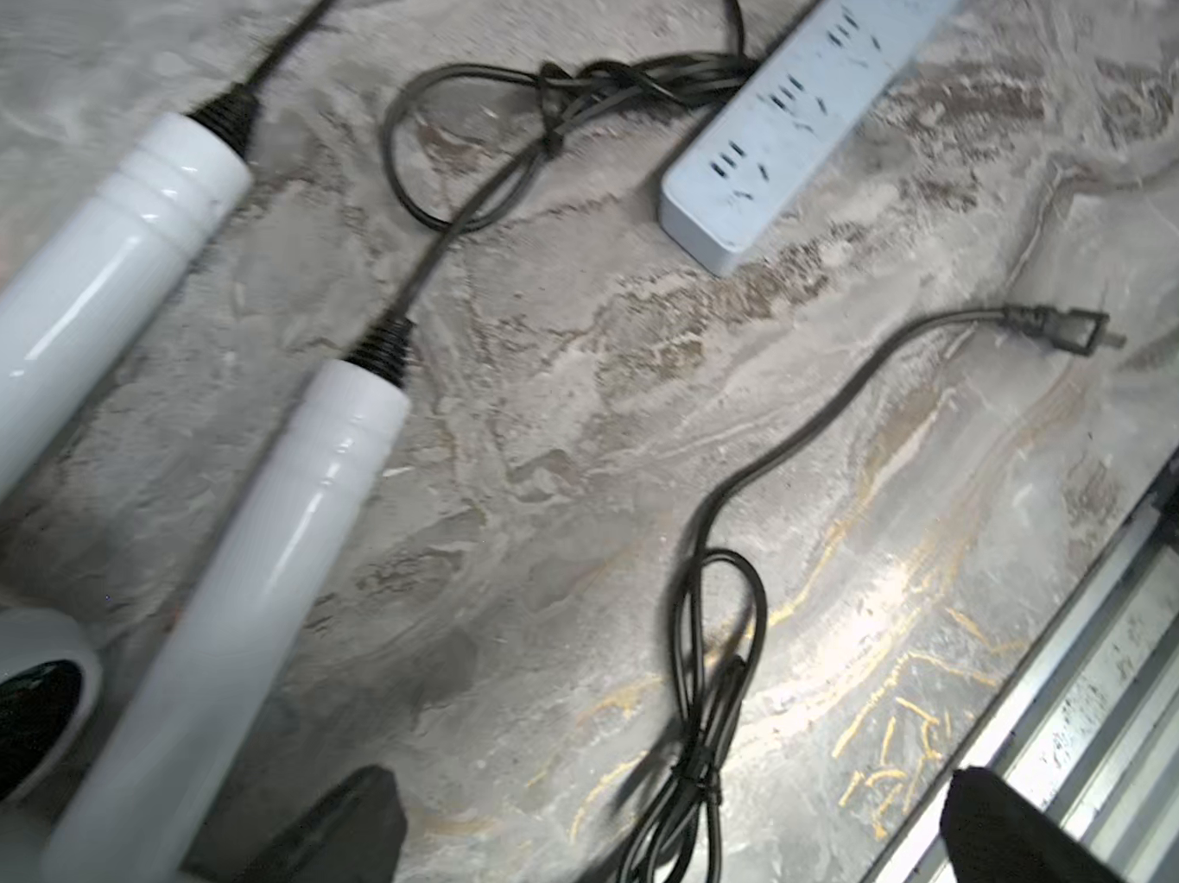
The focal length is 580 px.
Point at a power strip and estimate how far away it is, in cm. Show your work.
Location: (758, 153)
Endpoints: (763, 63), (847, 134)
Span in the image = √((847 − 763)² + (134 − 63)²) = 110 px
Actual span ≈ 4.7 cm
Depth = focal length × actual span / span in the image = 580 × 4.7 / 110 = 24.8 cm
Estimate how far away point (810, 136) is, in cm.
25.1
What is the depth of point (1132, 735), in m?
0.252
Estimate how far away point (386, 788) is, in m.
0.097
